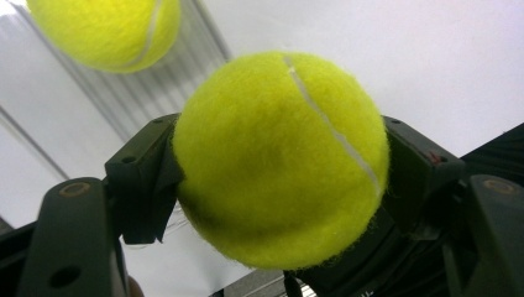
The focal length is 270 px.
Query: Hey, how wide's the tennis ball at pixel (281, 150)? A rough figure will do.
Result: 6 cm
